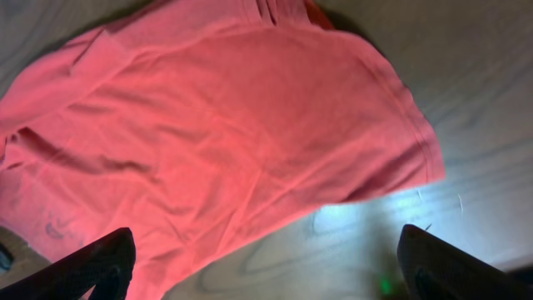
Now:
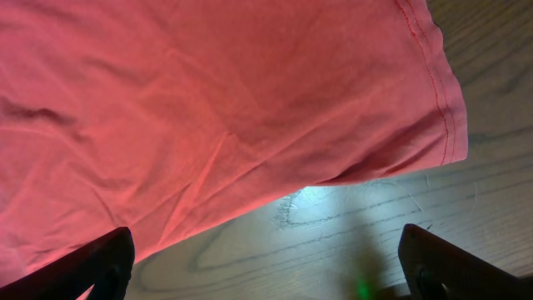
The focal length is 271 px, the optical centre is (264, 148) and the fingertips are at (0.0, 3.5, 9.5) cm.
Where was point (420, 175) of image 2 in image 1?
[413, 191]
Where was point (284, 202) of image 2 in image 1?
[309, 218]
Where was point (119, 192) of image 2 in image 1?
[184, 217]
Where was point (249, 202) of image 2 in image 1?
[281, 219]
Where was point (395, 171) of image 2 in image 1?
[391, 190]
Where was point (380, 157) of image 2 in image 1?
[377, 180]
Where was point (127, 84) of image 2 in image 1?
[186, 141]
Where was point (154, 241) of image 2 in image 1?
[212, 252]
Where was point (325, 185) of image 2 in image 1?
[338, 204]
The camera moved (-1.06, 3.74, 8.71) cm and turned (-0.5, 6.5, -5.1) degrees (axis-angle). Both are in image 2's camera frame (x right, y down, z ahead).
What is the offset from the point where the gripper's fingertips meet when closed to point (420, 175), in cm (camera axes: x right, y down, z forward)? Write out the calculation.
In image 1: (413, 191)
Lens distortion: small
Without the rotation = (413, 191) rotated by (0.5, -6.5, 5.1) degrees = (371, 197)
Parallax in x = 371 - 420 = -49 px
Pixels from centre = 371 - 264 = 107 px
Depth = (focal length × move right - pixels from centre × move ahead) / parallax = (271 × (-1.06) - 107 × 8.71) / (-49) = (-287.26 - 931.97) / (-49) = -1219.23 / (-49) = 24.9 cm
Right of the camera ≈ 14.5 cm
Down from the camera ≈ 2.4 cm
Offset = (right, down, depth) - fingertips = (14.5, 2.4, 24.9) - (0.0, 3.5, 9.5) = (14.5, -1.1, 15.4) cm
Between the fingers? no
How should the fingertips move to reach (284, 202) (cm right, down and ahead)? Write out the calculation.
In image 1: (309, 218)
Lens distortion: small
Without the rotation = (309, 218) rotated by (0.5, -6.5, 5.1) degrees = (272, 217)
Parallax in y = 217 - 202 = 15 px
Pixels from centre = 217 - 148 = 69 px
Depth = (focal length × move down - pixels from centre × move ahead) / parallax = (271 × 3.74 - 69 × 8.71) / 15 = (1013.54 - 600.99) / 15 = 412.55 / 15 = 27.5 cm
Right of the camera = (x - centre x) × depth / focal length = (284 - 264) × 27.5 / 271 = 2.0 cm
Down from the camera = (y - centre y) × depth / focal length = (202 - 148) × 27.5 / 271 = 5.5 cm
Offset = (right, down, depth) - fingertips = (2.0, 5.5, 27.5) - (0.0, 3.5, 9.5) = (2.0, 2.0, 18.0) cm
Between the fingers? no
